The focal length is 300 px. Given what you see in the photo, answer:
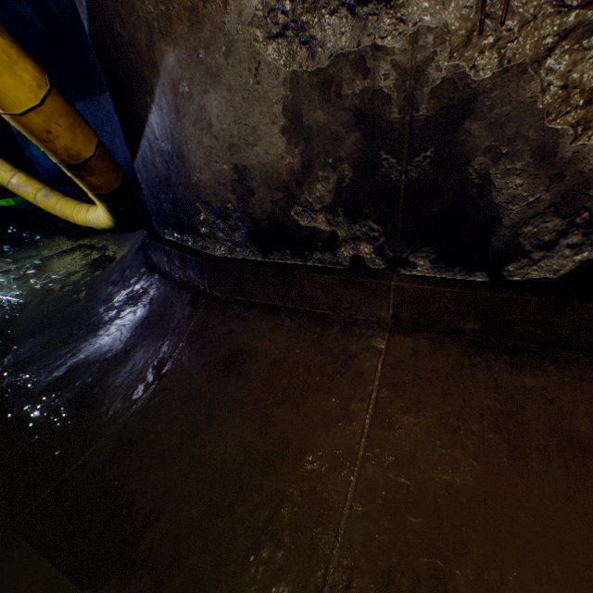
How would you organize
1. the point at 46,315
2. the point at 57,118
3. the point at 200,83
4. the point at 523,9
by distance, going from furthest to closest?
the point at 46,315
the point at 57,118
the point at 200,83
the point at 523,9

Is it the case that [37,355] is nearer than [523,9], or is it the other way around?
[523,9]

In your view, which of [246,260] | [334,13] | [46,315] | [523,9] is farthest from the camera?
[46,315]

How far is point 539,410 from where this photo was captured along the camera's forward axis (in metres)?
1.15

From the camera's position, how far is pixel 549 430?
3.66ft

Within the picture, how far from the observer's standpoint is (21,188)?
508cm

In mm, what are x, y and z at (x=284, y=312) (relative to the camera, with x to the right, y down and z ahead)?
(-68, 96, 1753)

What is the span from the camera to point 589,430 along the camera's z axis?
108cm

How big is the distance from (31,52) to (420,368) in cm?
924

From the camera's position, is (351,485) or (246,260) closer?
(351,485)

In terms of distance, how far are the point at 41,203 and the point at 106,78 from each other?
4426 mm

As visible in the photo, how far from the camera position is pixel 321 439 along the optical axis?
1301mm

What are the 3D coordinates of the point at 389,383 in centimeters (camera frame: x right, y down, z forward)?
(43, 40, 137)

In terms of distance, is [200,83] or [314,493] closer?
[314,493]

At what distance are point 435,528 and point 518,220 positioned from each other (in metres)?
1.20

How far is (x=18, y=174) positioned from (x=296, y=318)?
6.22 meters

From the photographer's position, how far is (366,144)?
4.28 ft

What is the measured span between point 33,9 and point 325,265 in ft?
24.4

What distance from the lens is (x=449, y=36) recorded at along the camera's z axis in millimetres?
1032

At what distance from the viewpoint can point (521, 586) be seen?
2.88 feet

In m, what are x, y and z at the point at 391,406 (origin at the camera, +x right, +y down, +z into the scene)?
(0.42, 0.49, 1.31)

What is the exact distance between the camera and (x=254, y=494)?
119cm

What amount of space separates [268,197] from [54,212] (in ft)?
18.1
